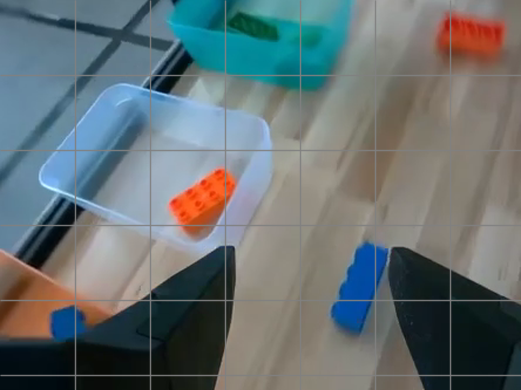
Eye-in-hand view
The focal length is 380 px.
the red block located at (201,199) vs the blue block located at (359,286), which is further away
the red block
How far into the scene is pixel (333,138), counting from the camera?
38.2 cm
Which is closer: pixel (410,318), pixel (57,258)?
pixel (410,318)
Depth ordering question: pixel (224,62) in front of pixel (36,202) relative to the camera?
yes
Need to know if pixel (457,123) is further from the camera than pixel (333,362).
yes
